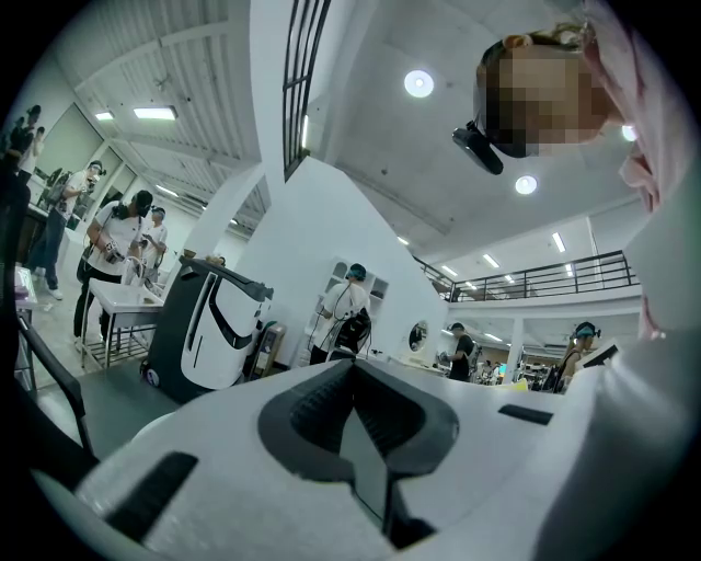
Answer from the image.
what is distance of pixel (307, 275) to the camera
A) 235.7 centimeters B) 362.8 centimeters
A)
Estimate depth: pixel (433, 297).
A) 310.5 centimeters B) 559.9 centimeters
A)
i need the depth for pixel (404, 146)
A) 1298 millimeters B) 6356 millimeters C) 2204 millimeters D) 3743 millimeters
D)
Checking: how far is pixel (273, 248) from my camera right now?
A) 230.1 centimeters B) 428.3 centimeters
A)
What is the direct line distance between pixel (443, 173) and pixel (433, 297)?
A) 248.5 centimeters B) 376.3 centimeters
B)
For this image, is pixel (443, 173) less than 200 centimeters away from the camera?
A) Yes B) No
B)
